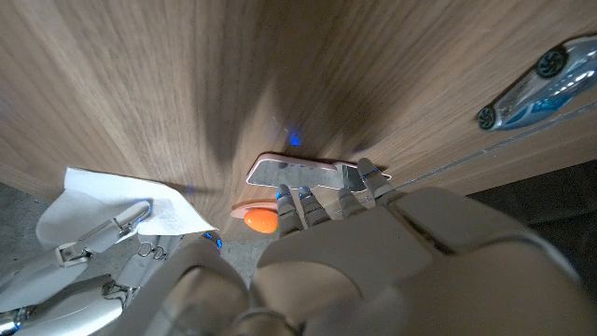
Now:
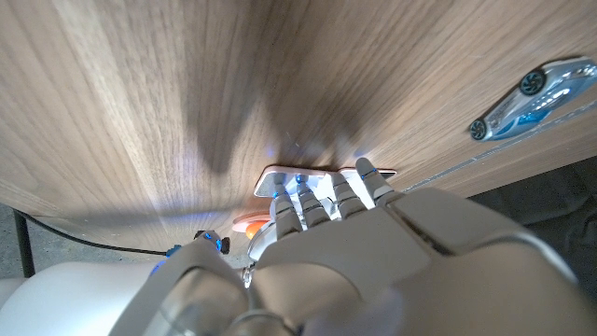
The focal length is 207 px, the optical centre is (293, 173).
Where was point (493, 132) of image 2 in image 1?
[504, 120]
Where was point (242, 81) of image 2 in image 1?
[215, 57]
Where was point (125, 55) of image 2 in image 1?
[80, 25]
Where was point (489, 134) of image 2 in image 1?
[498, 123]
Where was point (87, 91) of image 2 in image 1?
[50, 65]
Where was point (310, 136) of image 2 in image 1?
[299, 121]
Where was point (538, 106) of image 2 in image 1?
[556, 91]
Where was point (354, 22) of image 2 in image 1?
out of view
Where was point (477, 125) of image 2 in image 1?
[485, 113]
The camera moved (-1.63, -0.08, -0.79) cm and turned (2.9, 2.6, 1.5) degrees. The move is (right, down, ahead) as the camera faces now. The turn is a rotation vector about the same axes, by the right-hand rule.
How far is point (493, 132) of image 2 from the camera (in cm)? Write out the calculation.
In image 1: (504, 120)
Lens distortion: small
With the camera's turn undone = (504, 120) rotated by (-2.9, -2.6, -1.5) degrees = (482, 128)
Parallax in x = 482 − 493 = -11 px
Pixels from centre = 482 − 293 = 189 px
Depth = (focal length × move right − pixels from centre × move ahead) ÷ parallax = (207 × (-1.63) − 189 × (-0.79)) ÷ (-11) = (-337.41 − (-149.31)) ÷ (-11) = -188.1 ÷ (-11) = 17.1 cm
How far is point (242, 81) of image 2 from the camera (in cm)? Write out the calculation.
In image 1: (215, 57)
Lens distortion: small, but non-square pixels can throw off triangulation
Depth by eye ≈ 10.5 cm
